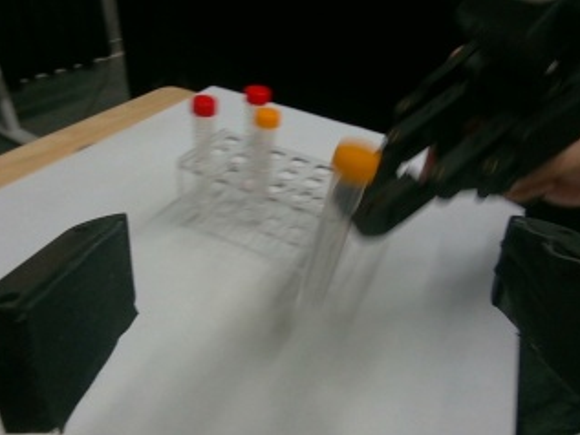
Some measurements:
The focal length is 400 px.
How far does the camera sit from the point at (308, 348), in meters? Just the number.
0.293

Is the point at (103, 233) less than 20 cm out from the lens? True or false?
true

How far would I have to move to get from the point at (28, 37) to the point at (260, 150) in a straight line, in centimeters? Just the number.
231.0

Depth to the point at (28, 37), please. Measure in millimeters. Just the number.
2010

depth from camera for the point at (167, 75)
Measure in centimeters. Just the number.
136.0

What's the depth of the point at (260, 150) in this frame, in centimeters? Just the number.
34.7

